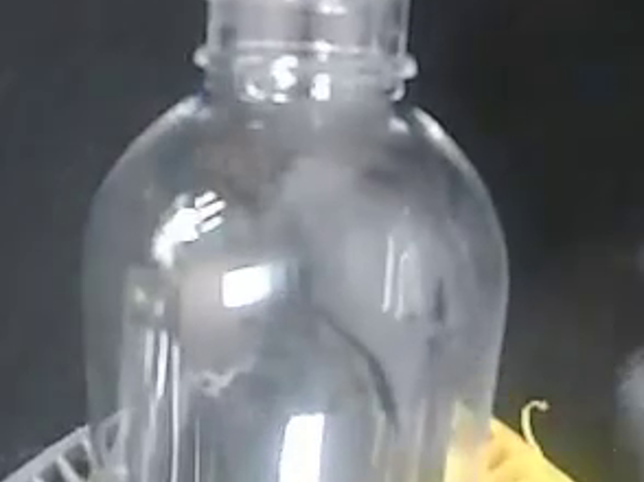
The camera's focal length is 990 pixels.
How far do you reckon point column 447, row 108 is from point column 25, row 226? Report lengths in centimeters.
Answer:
6.2cm
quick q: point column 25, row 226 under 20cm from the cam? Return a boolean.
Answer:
true
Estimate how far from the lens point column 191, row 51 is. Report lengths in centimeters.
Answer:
13.4cm
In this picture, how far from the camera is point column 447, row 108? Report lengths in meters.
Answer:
0.138m
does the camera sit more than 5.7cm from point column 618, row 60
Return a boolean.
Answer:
true
